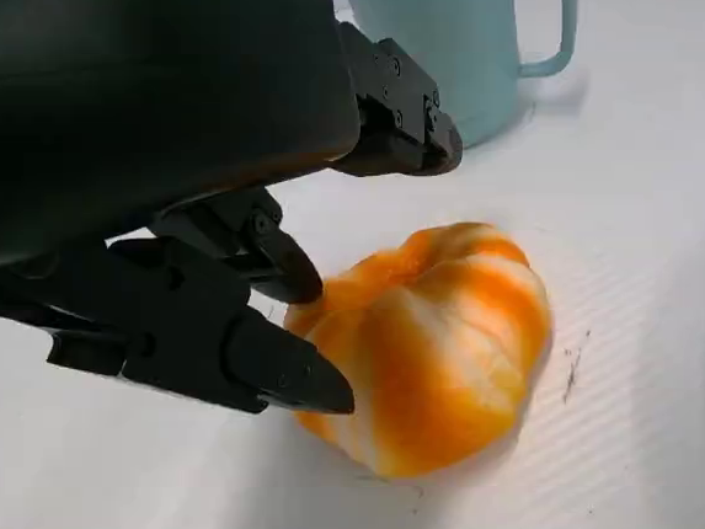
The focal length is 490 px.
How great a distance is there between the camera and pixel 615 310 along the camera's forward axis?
18.8 centimetres

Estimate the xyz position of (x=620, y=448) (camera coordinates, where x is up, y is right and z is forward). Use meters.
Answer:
(-0.061, 0.089, 0.156)

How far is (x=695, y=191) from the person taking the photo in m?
0.211

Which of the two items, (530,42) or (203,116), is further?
(530,42)

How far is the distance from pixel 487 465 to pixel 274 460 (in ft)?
0.278

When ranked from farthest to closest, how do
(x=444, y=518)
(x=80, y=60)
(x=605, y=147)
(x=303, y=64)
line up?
(x=605, y=147) → (x=444, y=518) → (x=303, y=64) → (x=80, y=60)

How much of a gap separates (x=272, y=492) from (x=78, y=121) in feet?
0.559

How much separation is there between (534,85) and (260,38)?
10.80 inches

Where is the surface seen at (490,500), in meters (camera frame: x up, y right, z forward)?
(-0.079, 0.046, 0.159)

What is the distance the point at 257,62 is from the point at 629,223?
0.197m

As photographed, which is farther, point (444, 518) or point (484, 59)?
point (484, 59)

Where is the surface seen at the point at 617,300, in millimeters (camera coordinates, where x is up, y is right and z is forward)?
(-15, 106, 190)

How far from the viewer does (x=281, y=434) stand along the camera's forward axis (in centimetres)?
20.4

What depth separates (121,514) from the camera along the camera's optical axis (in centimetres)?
20.5

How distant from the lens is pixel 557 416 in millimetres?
169

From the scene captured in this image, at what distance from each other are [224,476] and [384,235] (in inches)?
5.50

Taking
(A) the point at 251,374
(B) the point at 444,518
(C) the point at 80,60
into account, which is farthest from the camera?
(B) the point at 444,518

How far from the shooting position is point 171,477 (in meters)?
0.208

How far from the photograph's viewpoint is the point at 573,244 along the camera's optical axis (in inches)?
8.47

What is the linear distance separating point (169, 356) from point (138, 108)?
0.151 ft

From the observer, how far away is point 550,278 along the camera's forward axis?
0.208 m

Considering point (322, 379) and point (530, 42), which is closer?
point (322, 379)

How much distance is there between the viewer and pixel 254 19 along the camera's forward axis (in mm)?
71
